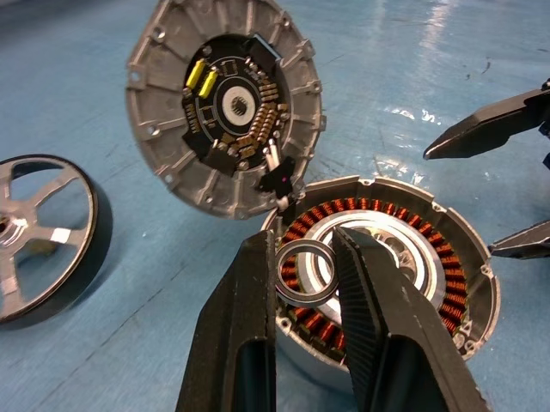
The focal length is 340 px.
Input: Give the depth of the surface at column 530, row 274 relative to the camera. (in centimetres)
Output: 16.4 centimetres.
Input: Say which is nearer to the lens: the surface at column 381, row 102 or the surface at column 427, row 236.
Output: The surface at column 427, row 236.
Input: Depth estimate for the surface at column 493, row 113, please. (in centimetres)
Output: 16.6 centimetres.
Input: How far does the camera sit from the surface at column 479, row 40, in centimetres?
Output: 34.8 centimetres.
Input: I need to know: is the surface at column 462, row 99 over 70 centimetres from the camera? Return a boolean.
Output: False
Input: Depth of the surface at column 50, row 249 from the viewer, in centimetres?
Output: 17.2 centimetres.
